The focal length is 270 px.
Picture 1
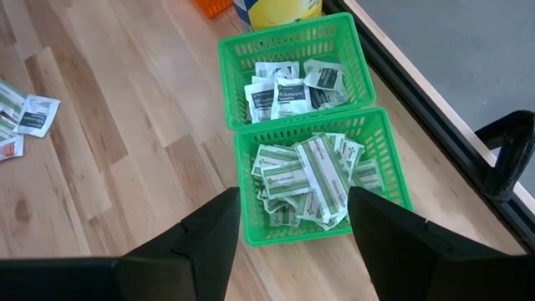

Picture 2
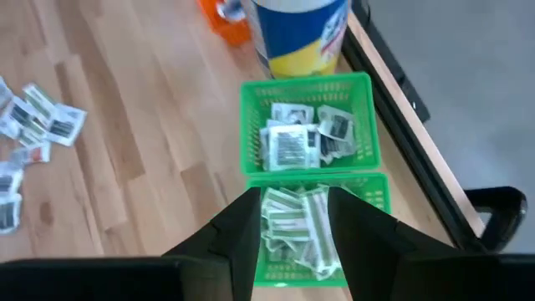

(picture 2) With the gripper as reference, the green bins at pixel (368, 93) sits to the right.
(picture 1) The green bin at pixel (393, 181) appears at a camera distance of 10.0 inches.
